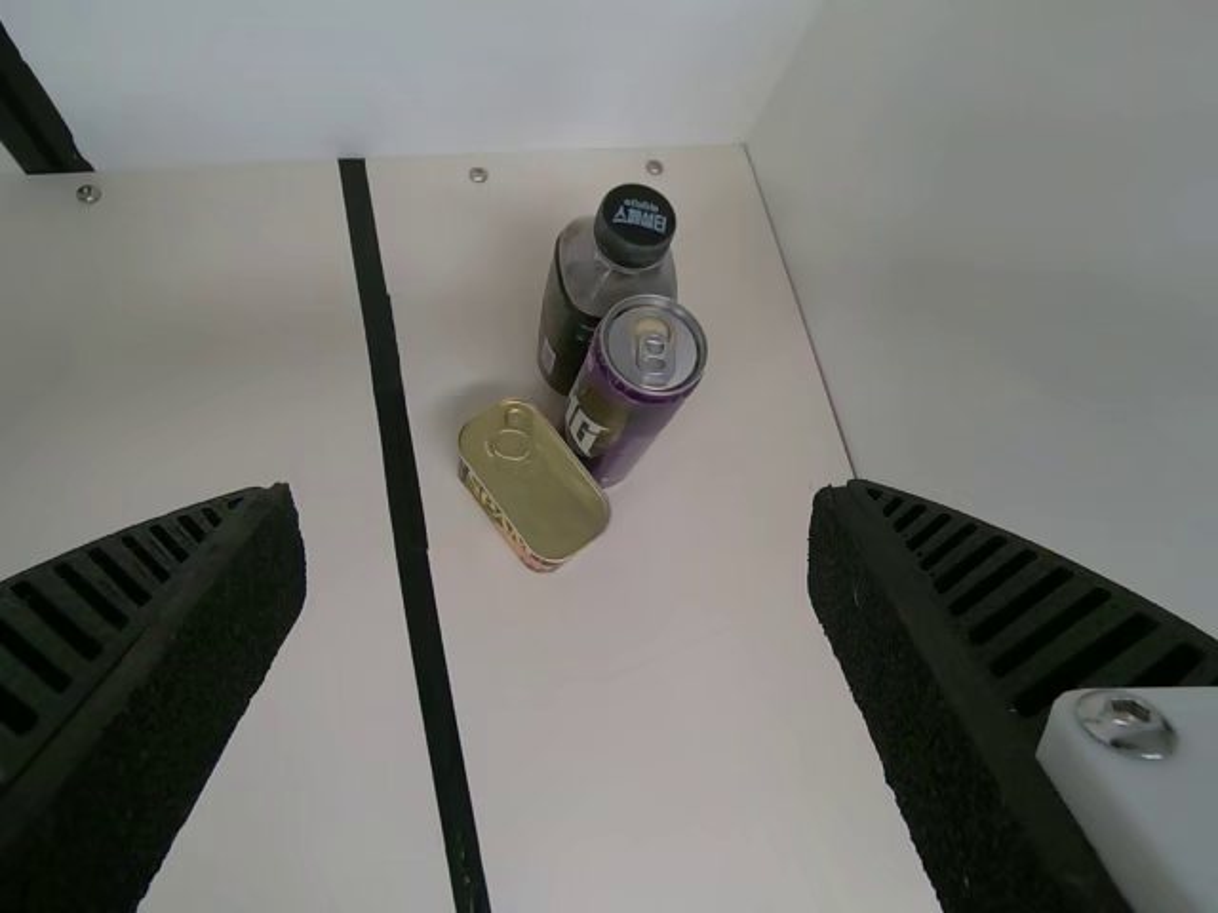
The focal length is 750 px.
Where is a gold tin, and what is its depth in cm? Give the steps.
Location: (522, 474)
Endpoints: (478, 415), (578, 548)
Apparent size = sqrt((578 - 478)^2 + (548 - 415)^2) = 166 px
Real size: about 9.8 cm
Depth = focal length * real size / apparent size = 750 * 9.8 / 166 = 44.3 cm
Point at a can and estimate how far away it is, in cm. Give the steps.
Location: (644, 362)
Endpoints: (588, 353), (671, 418)
Apparent size = sqrt((671 - 588)^2 + (418 - 353)^2) = 105 px
Real size: about 5.3 cm
Depth = focal length * real size / apparent size = 750 * 5.3 / 105 = 37.9 cm
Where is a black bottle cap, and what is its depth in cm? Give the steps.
Location: (636, 219)
Endpoints: (616, 263), (652, 190)
Apparent size = sqrt((652 - 616)^2 + (263 - 190)^2) = 81 px
Real size: about 4.2 cm
Depth = focal length * real size / apparent size = 750 * 4.2 / 81 = 38.9 cm
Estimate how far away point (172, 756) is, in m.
0.075
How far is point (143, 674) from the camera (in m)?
0.070
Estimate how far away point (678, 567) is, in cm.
48.8
